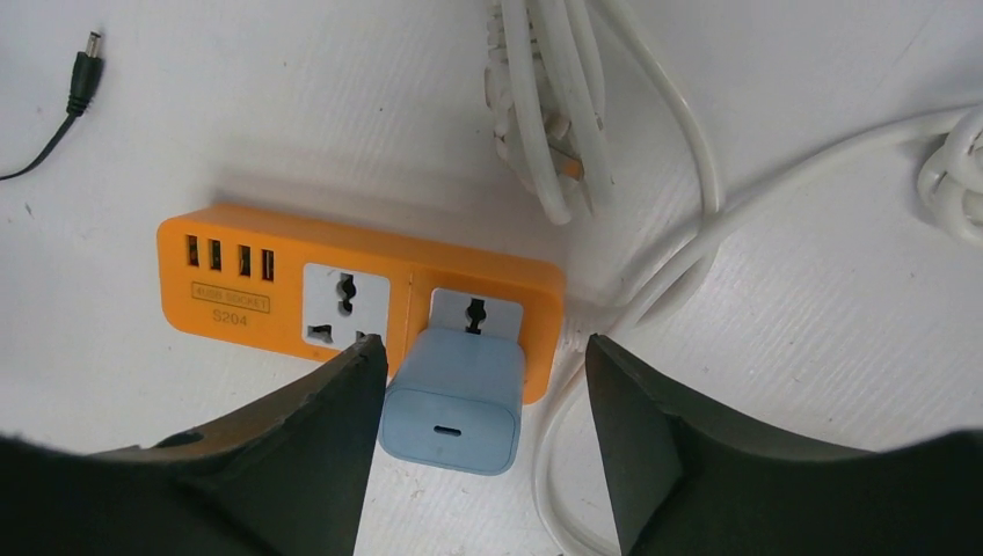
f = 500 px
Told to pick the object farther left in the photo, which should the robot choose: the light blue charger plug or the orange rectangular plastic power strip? The orange rectangular plastic power strip
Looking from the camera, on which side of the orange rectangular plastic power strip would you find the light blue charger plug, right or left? Right
